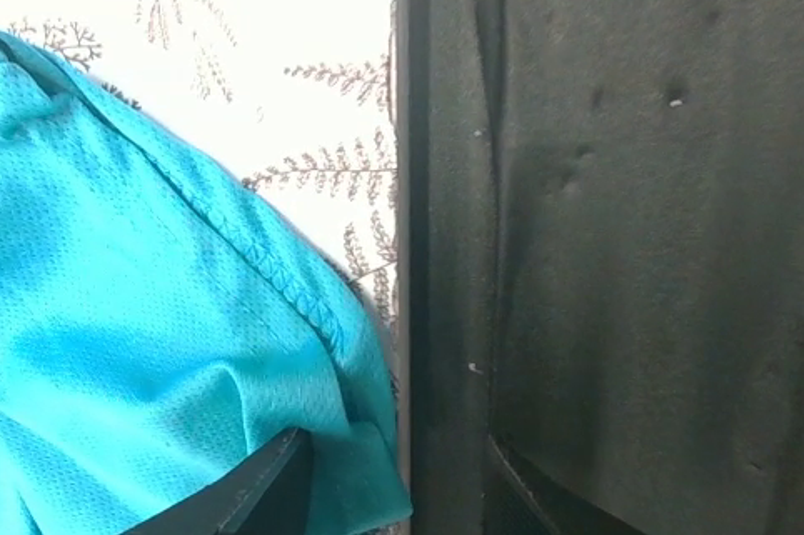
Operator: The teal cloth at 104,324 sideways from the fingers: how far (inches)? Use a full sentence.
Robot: The lateral move that lines the hand up with the teal cloth at 104,324 is 2.5 in to the left.
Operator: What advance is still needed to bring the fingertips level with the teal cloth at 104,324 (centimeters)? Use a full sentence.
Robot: Depth-wise, along the approach, the teal cloth at 104,324 lies in front of the fingers by 1.9 cm.
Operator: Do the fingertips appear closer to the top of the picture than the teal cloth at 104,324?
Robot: No.
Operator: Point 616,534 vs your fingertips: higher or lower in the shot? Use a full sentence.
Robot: Point 616,534 is lower in the shot.
